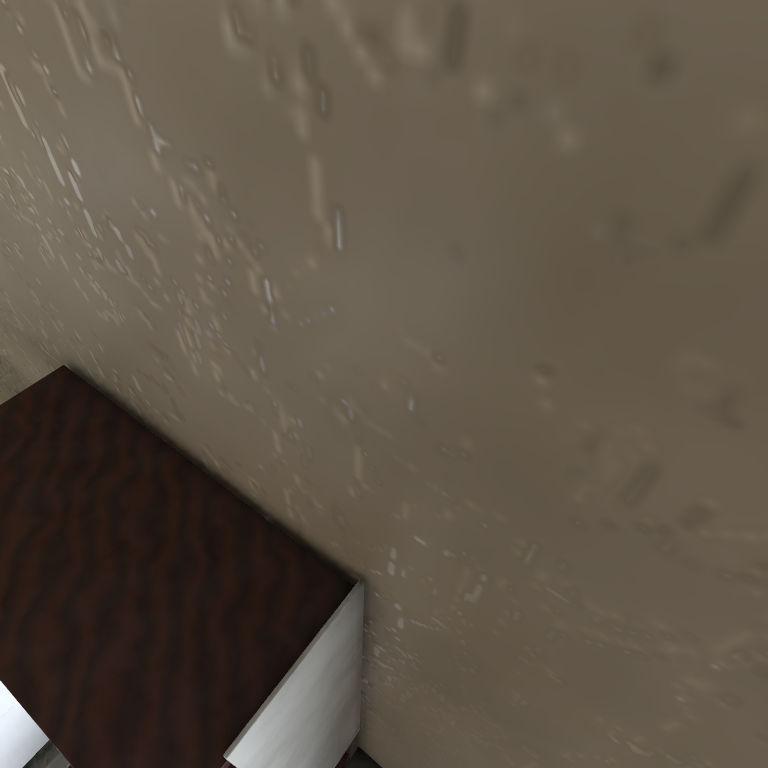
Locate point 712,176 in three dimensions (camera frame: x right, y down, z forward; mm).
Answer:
(100, -63, 167)

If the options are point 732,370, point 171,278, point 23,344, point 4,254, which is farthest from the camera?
point 23,344

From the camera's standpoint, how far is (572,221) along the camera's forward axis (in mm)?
204

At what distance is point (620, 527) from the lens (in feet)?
0.96

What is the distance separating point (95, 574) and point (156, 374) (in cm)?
23.7

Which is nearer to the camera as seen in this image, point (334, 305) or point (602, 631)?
point (334, 305)

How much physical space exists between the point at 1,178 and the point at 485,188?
0.53 m

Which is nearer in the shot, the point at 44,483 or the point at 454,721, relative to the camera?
the point at 44,483

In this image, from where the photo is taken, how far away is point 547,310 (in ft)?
0.77

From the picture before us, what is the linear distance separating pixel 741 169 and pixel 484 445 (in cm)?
19.3

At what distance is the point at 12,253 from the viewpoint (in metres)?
0.65

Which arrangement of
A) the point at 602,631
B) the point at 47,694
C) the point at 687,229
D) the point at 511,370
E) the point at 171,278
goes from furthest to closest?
the point at 47,694 → the point at 171,278 → the point at 602,631 → the point at 511,370 → the point at 687,229

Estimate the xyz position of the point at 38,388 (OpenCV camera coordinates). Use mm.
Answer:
(-496, 6, 789)

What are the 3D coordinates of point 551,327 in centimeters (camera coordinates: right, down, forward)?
(7.3, -2.5, 23.9)

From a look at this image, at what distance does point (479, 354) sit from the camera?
277 mm

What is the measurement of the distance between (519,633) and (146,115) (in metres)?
0.46

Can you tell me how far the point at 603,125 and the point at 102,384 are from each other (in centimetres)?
76.5

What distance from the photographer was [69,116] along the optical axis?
37.8 centimetres

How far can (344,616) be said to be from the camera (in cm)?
59.3

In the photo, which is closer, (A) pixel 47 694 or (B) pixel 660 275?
(B) pixel 660 275

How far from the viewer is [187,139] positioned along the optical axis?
314 millimetres

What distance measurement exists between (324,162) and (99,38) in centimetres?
16.4

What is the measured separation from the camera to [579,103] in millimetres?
178
